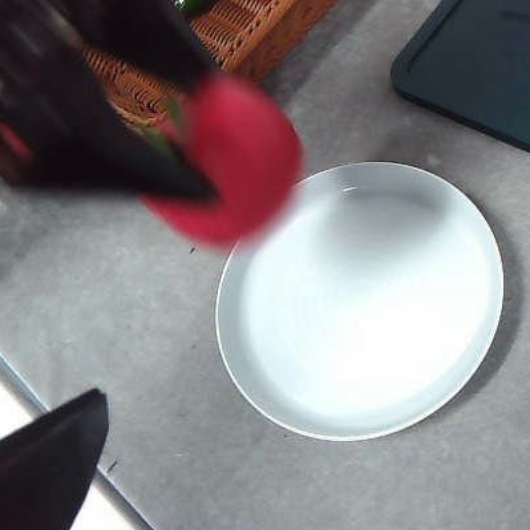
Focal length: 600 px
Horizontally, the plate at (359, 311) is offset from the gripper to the right.
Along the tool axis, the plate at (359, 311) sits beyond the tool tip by 239 millimetres.
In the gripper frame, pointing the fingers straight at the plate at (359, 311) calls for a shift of 20 millimetres to the right and 95 millimetres down.
